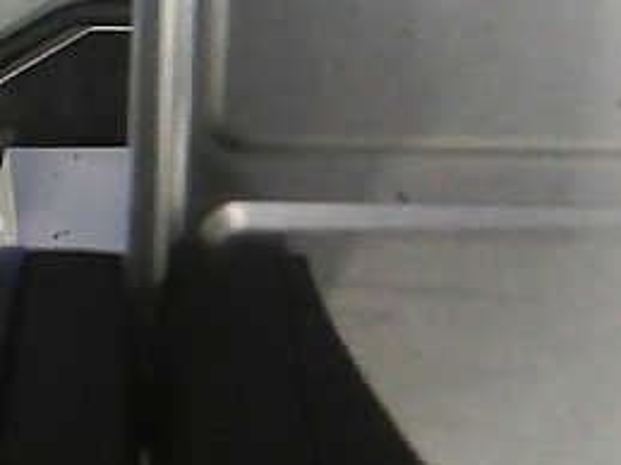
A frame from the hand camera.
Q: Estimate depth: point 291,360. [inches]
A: 4.0
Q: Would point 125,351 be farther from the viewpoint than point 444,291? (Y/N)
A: N
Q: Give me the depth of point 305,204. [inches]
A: 4.9
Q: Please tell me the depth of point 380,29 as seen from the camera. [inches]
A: 4.8
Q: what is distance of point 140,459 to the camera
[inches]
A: 3.7
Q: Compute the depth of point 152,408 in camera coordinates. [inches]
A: 4.0
